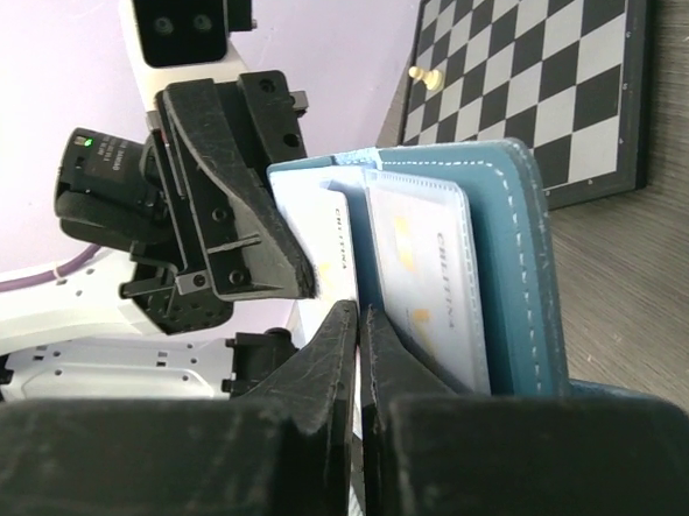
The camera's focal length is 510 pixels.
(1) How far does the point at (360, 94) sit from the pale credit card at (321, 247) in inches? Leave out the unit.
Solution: 24.3
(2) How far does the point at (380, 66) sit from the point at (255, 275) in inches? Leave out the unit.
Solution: 22.8
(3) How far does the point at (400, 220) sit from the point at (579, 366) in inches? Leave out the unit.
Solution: 9.7
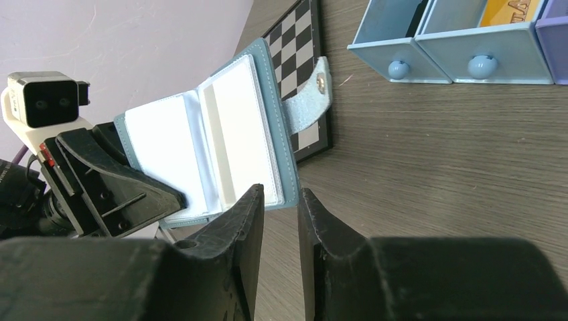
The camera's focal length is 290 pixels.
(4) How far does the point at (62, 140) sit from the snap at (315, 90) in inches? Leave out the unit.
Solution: 8.2
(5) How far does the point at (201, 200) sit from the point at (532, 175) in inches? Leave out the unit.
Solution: 9.5
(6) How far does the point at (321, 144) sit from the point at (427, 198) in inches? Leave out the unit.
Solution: 5.4
